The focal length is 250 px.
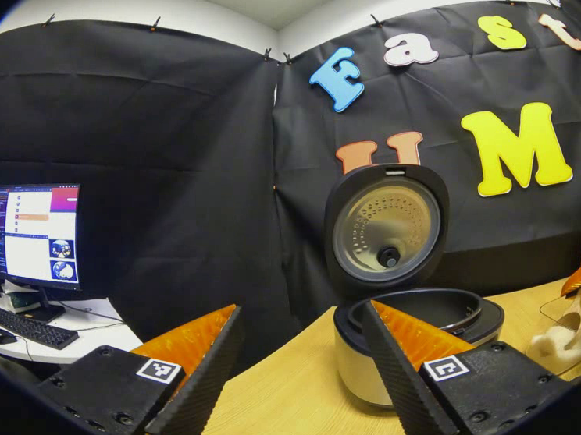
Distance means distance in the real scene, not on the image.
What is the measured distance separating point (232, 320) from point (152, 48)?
3.642 ft

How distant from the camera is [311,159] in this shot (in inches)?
36.89

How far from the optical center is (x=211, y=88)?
866 millimetres

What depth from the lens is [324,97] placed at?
94.1cm

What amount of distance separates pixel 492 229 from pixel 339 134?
2.172 ft

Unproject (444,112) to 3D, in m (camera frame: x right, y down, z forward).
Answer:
(0.489, -0.375, 0.619)

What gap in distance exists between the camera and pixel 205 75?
2.765 feet

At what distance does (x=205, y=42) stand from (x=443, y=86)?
1.019m

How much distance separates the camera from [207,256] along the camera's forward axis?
826 mm

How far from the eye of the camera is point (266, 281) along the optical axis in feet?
3.033

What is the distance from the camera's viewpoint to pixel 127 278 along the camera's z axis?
2.170 ft

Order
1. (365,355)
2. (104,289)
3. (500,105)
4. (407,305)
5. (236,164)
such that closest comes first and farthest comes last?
(365,355)
(407,305)
(500,105)
(104,289)
(236,164)

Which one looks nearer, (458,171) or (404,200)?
(404,200)

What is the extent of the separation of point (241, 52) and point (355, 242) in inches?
45.70

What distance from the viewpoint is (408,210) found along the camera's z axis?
384mm

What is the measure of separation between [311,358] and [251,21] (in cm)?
220.3

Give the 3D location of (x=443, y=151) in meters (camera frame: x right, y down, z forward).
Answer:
(0.466, -0.224, 0.634)

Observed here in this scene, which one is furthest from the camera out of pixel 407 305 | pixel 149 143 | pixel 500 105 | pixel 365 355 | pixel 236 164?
pixel 236 164

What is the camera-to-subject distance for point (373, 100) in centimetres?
79.7

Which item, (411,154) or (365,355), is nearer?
(365,355)

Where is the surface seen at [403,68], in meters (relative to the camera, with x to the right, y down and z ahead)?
(0.415, -0.627, 0.707)

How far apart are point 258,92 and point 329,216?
94.4 cm

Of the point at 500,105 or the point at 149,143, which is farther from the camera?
the point at 149,143
